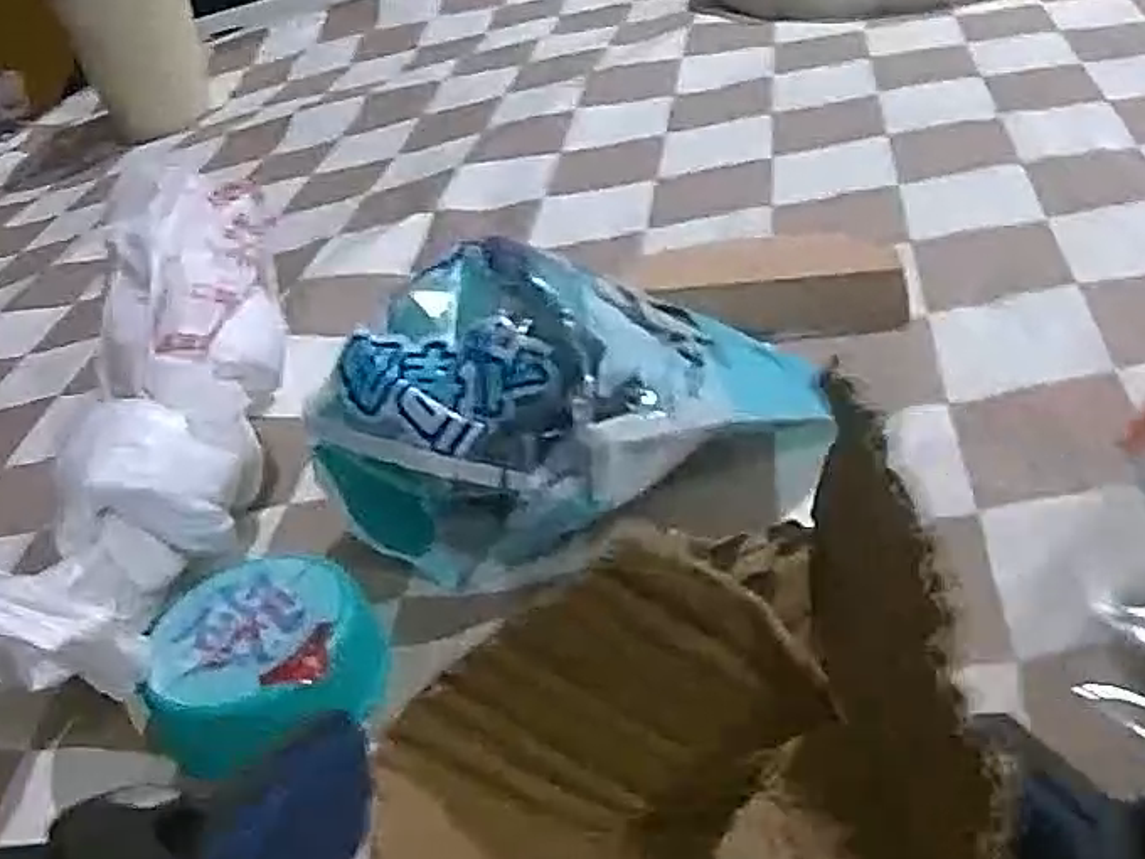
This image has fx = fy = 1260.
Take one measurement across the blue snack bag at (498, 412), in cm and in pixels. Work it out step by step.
Real size ≈ 9.4 cm
Edge pixels: (315, 468), (753, 335)
Apparent size = √((753 − 315)² + (468 − 335)²) = 458 px
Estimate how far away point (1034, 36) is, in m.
0.460
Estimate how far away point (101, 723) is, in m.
0.234
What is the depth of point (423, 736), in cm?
15.4
